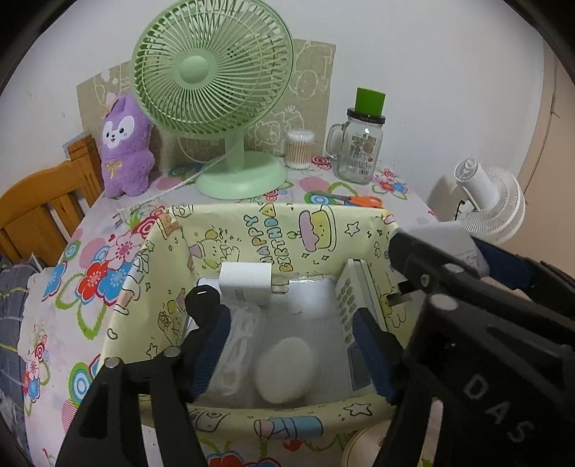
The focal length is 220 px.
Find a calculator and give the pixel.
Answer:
(354, 295)

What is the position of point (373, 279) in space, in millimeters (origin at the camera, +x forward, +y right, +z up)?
(184, 74, -25)

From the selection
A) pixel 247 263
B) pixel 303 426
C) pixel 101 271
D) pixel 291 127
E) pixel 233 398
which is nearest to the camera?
pixel 303 426

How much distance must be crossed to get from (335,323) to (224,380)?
11.2 cm

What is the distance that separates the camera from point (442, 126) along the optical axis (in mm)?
467

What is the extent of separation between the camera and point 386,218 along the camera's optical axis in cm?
17.3

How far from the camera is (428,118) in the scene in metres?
0.45

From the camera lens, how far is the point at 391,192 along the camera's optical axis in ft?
1.30

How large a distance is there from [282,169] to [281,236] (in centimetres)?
26.0

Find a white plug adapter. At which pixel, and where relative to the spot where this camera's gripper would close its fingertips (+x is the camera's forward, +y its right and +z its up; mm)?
(248,284), offset (51, -34, 7)

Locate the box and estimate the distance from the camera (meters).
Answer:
(359,219), 0.178 meters

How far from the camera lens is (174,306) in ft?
0.53

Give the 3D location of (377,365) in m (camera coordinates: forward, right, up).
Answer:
(0.062, 0.029, -0.038)

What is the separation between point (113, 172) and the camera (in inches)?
12.02

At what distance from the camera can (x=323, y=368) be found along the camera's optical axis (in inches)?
6.62

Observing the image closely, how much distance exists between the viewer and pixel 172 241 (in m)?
0.16

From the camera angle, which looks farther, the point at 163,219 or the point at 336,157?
the point at 336,157

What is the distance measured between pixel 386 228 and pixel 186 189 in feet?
1.14

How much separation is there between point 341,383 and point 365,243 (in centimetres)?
12.6

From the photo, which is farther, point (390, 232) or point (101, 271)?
point (101, 271)
